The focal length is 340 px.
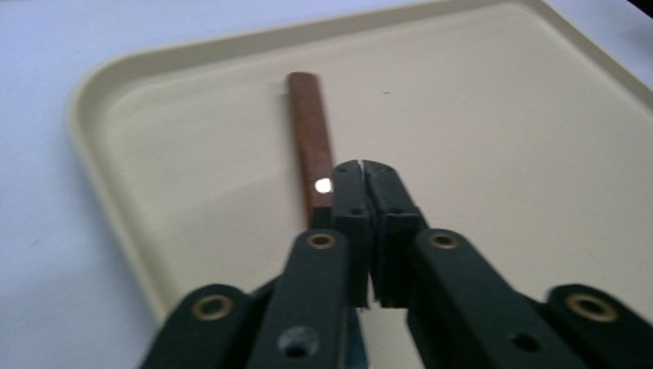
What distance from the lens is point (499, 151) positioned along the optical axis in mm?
194

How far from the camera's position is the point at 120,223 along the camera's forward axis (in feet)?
0.362

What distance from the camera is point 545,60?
267 mm

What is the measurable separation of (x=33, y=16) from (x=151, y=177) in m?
0.097

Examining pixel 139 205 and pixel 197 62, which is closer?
pixel 139 205

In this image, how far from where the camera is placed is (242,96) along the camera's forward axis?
6.06 inches

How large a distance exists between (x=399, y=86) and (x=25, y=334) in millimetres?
188

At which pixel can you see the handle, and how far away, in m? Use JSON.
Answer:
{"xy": [308, 125], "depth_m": 0.146}

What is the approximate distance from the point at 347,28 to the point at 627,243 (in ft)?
0.680

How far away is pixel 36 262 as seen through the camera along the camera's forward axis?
101 mm

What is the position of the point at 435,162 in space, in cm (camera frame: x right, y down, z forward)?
(5.6, -1.2, 17.3)

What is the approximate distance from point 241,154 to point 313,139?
31 millimetres

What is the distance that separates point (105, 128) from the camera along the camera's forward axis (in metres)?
0.128

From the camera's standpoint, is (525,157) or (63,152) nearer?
(63,152)

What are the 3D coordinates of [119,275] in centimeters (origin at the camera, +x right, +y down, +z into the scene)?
(-6.6, 2.9, 10.6)

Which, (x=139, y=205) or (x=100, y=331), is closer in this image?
(x=100, y=331)

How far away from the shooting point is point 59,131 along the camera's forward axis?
4.85 inches

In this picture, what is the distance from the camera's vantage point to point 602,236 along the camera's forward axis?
0.191 meters
